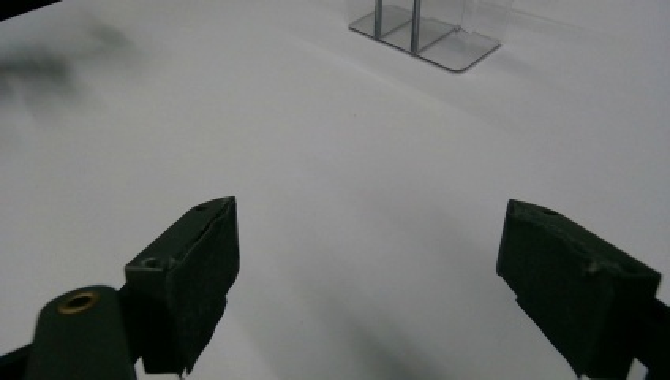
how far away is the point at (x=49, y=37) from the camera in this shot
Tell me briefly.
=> Looks like 395 millimetres.
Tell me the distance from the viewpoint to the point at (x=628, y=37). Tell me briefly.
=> Approximately 257 millimetres.
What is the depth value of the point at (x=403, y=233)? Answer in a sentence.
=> The camera is 174 millimetres from the point at (x=403, y=233).
